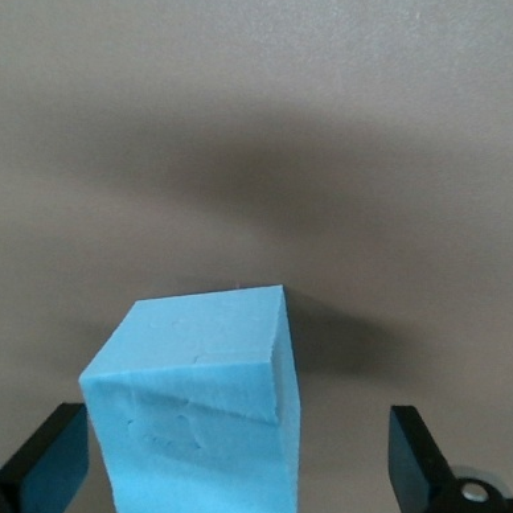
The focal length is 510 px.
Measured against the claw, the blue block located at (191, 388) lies left.
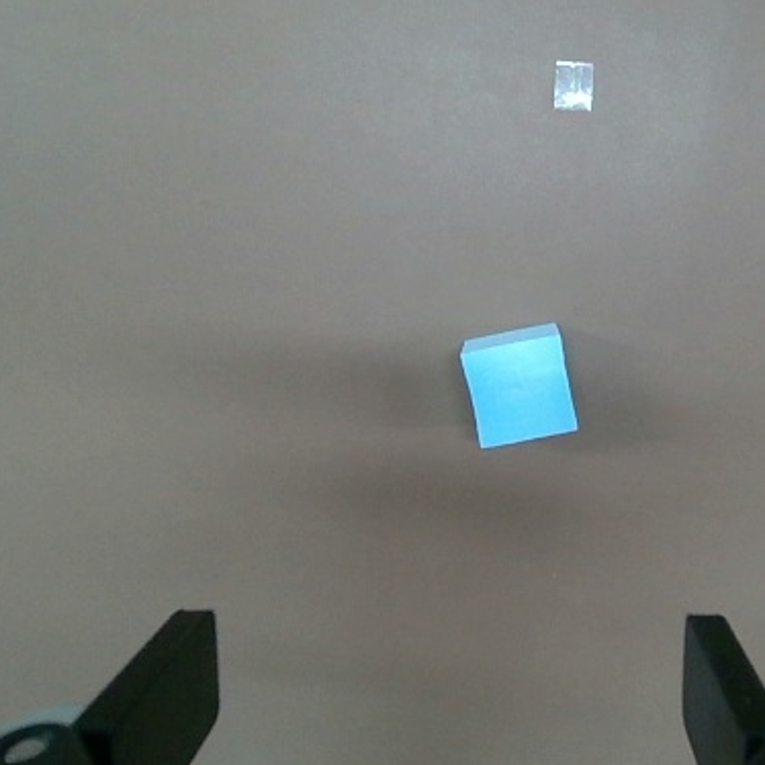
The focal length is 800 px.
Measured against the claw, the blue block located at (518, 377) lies right.
